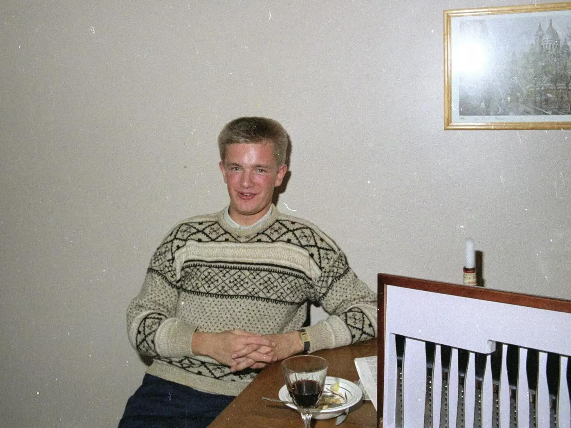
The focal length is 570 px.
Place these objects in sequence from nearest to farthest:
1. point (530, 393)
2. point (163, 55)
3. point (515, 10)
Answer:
point (530, 393) → point (515, 10) → point (163, 55)

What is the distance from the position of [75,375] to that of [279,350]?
4.34 ft

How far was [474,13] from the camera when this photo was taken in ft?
5.69

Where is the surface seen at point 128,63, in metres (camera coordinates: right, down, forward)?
(-0.59, -0.57, 2.15)

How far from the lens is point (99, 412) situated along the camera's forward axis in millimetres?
2377

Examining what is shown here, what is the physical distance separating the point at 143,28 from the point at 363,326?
1.37 m

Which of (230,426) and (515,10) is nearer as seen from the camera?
(230,426)

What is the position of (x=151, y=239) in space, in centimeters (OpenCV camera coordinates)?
(-52, 10, 220)

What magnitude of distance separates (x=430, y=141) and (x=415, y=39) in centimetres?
33

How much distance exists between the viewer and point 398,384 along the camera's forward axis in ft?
3.01

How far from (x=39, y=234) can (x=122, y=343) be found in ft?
1.89

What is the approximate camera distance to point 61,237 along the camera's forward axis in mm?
2333

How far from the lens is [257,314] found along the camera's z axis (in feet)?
5.47

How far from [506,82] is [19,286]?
81.7 inches

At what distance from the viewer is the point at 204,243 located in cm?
173

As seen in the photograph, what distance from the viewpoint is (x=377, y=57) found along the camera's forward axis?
1.85 m

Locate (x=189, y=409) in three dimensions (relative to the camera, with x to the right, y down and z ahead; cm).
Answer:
(-27, 55, 159)

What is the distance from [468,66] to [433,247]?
59 centimetres

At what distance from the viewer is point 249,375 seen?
1.64 m

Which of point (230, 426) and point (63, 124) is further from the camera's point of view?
point (63, 124)

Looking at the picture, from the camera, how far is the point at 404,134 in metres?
1.86

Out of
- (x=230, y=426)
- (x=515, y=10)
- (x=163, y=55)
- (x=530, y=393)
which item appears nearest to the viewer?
(x=530, y=393)

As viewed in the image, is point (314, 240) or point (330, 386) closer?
point (330, 386)
